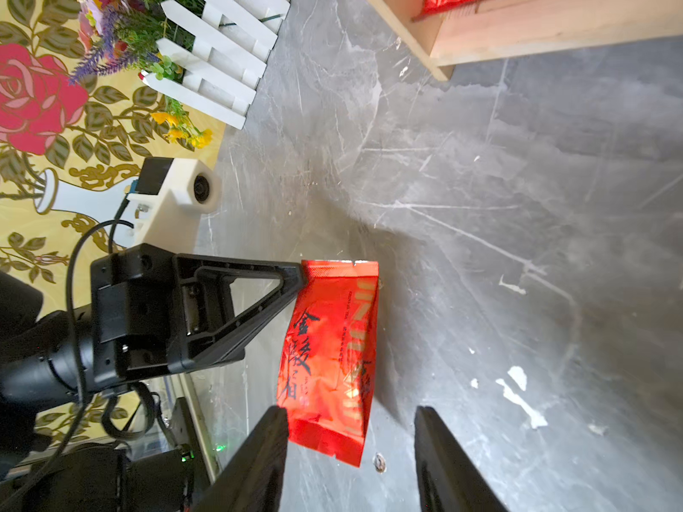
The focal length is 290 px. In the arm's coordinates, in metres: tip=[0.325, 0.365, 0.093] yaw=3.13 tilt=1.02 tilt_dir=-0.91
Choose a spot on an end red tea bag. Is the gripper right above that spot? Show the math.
End red tea bag: at (329, 350)
Spot straight below the gripper: (459, 392)
Offset right in the picture ~ -0.050 m
Offset up in the picture ~ 0.019 m
Picture right, in the arm's axes = (cos(yaw), sin(yaw)) = (cos(3.13), sin(3.13)) = (-1.000, 0.012)
Picture up, in the arm's axes = (-sin(yaw), cos(yaw)) = (-0.012, -1.000)
Move = offset right * picture right + offset up * picture up = -0.050 * (-1.000, 0.012) + 0.019 * (-0.012, -1.000) = (0.050, -0.020) m
Goal = tip + move = (0.325, 0.365) + (0.050, -0.020) = (0.375, 0.345) m
Distance to move = sqrt(0.050**2 + (-0.020)**2) = 0.054 m
Lined up (within 0.02 m)? 0.054 >= 0.02, so no
